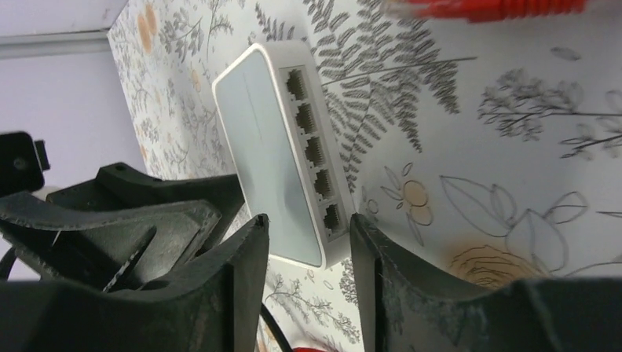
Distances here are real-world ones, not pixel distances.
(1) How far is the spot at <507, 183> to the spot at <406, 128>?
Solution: Estimated: 37 mm.
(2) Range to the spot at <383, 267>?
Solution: The camera is 87 mm from the spot at <383, 267>.
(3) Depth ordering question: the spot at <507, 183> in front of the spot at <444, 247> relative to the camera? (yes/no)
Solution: yes
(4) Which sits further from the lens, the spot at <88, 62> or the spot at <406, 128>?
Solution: My answer is the spot at <88, 62>.
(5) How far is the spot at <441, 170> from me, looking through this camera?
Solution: Roughly 112 mm from the viewpoint.
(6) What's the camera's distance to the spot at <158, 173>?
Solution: Somewhere near 515 mm.
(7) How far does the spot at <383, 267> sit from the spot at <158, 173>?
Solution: Approximately 497 mm.
